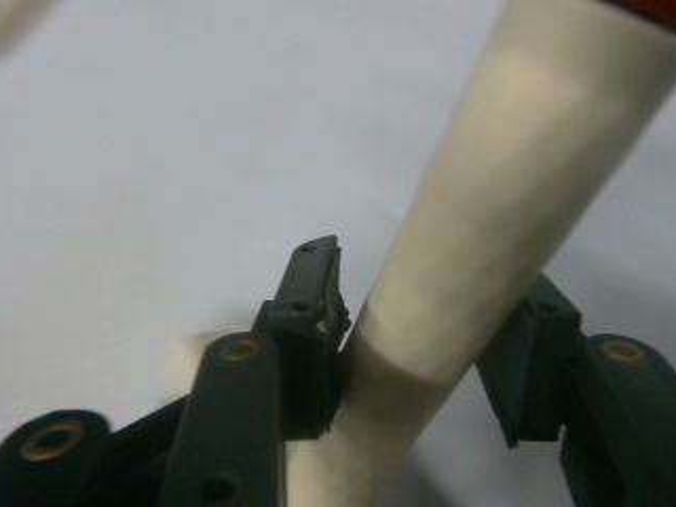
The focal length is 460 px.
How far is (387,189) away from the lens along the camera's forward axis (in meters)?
0.18

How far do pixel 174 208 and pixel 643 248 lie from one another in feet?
0.63

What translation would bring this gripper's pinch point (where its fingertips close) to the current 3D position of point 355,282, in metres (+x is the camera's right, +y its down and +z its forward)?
(-0.007, 0.004, 0.064)

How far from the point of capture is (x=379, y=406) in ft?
0.28

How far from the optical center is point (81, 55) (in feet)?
0.96

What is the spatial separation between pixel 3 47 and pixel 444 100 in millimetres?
321

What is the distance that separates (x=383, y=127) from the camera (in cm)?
19.5

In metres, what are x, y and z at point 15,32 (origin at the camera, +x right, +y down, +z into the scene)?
(-0.225, -0.155, 0.330)

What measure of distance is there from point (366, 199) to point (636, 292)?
101 mm

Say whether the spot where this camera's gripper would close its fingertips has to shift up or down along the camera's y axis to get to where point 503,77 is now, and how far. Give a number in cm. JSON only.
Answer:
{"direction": "up", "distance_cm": 3.0}

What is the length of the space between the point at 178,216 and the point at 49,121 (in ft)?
0.43

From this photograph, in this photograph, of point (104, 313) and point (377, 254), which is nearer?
point (377, 254)

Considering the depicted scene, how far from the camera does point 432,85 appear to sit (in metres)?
0.19

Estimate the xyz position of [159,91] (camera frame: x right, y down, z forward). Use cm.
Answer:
(-9.6, -8.8, 25.3)

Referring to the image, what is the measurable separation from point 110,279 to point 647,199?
224mm

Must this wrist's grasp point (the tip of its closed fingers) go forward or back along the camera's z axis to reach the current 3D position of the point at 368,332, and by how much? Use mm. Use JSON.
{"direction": "back", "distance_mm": 28}

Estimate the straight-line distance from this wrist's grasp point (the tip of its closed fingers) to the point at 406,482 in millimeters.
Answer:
76

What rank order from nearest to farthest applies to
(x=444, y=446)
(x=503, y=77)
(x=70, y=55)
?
1. (x=503, y=77)
2. (x=444, y=446)
3. (x=70, y=55)

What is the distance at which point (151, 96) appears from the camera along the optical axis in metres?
0.25

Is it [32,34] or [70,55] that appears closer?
[70,55]

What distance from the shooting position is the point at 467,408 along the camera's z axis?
0.15 meters

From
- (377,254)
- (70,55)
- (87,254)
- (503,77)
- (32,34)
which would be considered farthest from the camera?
(32,34)

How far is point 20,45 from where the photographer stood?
1.059 feet

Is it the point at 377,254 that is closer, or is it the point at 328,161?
the point at 377,254

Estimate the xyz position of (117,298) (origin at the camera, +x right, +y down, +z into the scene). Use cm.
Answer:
(-10.1, 2.1, 21.5)

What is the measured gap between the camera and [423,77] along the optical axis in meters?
0.20

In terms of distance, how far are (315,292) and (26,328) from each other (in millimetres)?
209
